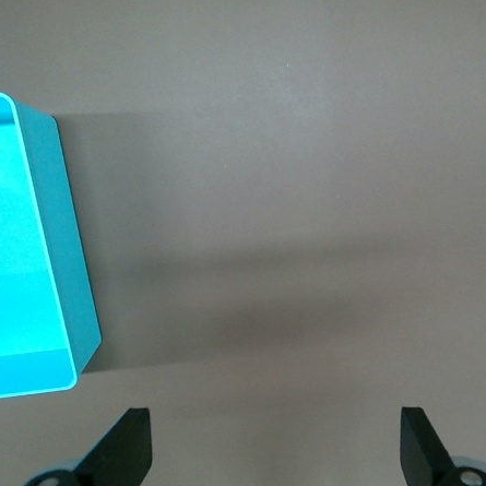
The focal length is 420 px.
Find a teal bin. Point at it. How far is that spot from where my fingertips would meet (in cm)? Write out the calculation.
Where the fingertips would meet: pixel (277, 414), depth ~ 16.4 cm
Teal bin: pixel (24, 326), depth ~ 56.2 cm
Forward = object depth - fingertip depth = 56.2 - 16.4 = 39.8 cm
Right of the fingertips ~ -36.3 cm
Down from the fingertips ~ 3.3 cm
Distance = sqrt(forward**2 + right**2 + down**2) = sqrt(39.8**2 + (-36.3)**2 + 3.3**2) = 54.0 cm
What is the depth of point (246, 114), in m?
0.522
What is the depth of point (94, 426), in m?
0.602
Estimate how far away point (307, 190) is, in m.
0.550
